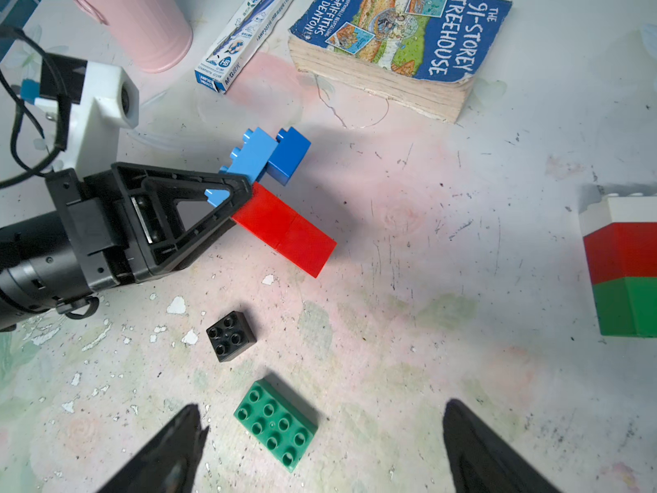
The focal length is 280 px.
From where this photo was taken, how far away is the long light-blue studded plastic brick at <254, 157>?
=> 7.7 inches
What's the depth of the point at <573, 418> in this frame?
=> 8.5 inches
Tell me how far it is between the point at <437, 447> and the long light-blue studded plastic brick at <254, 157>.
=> 9.8 inches
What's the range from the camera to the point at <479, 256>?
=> 10.2 inches
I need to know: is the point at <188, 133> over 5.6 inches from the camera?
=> yes
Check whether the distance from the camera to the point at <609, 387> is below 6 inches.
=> no
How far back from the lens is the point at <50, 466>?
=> 9.9 inches
